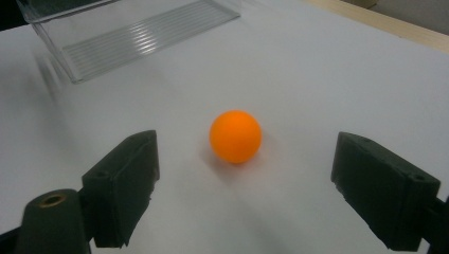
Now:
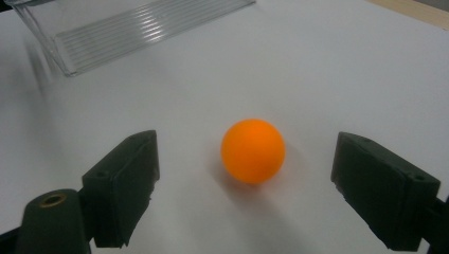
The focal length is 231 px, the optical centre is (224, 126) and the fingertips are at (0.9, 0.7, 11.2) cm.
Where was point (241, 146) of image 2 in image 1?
[226, 132]
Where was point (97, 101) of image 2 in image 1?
[102, 103]
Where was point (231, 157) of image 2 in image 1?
[218, 143]
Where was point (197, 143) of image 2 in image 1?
[190, 135]
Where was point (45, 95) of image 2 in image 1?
[55, 100]
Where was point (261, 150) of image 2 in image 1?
[242, 135]
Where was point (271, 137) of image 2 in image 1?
[251, 125]
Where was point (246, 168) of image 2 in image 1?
[231, 150]
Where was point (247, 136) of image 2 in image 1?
[231, 125]
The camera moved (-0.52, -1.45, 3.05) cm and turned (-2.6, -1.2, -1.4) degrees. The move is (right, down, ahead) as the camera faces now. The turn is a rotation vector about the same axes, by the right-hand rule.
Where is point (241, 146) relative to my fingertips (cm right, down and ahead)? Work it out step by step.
In image 1: (226, 132)
Lens distortion: small
With the camera's turn undone = (226, 132) rotated by (2.6, 1.2, 1.4) degrees = (231, 122)
Parallax in y = 122 - 146 = -24 px
Pixels from centre = 122 - 126 = -4 px
Depth = (focal length * move down - pixels from centre * move ahead) / parallax = (231 * (-1.45) - (-4) * 3.05) / (-24) = (-334.95 - (-12.2)) / (-24) = -322.75 / (-24) = 13.4 cm
Right of the camera = (x - centre x) * depth / focal length = (241 - 224) * 13.4 / 231 = 1.0 cm
Down from the camera = (y - centre y) * depth / focal length = (146 - 126) * 13.4 / 231 = 1.2 cm
Offset = (right, down, depth) - fingertips = (1.0, 1.2, 13.4) - (0.9, 0.7, 11.2) = (0.1, 0.5, 2.2) cm
Between the fingers? no
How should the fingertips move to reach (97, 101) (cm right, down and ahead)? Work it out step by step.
In image 1: (102, 103)
Lens distortion: small
With the camera's turn undone = (102, 103) rotated by (2.6, 1.2, 1.4) degrees = (108, 90)
Parallax in x = 108 - 97 = 11 px
Pixels from centre = 108 - 224 = -116 px
Depth = (focal length * move right - pixels from centre * move ahead) / parallax = (231 * (-0.52) - (-116) * 3.05) / 11 = (-120.12 - (-353.8)) / 11 = 233.68 / 11 = 21.2 cm
Right of the camera = (x - centre x) * depth / focal length = (97 - 224) * 21.2 / 231 = -11.7 cm
Down from the camera = (y - centre y) * depth / focal length = (101 - 126) * 21.2 / 231 = -2.3 cm
Offset = (right, down, depth) - fingertips = (-11.7, -2.3, 21.2) - (0.9, 0.7, 11.2) = (-12.6, -3.0, 10.0) cm
Between the fingers? no
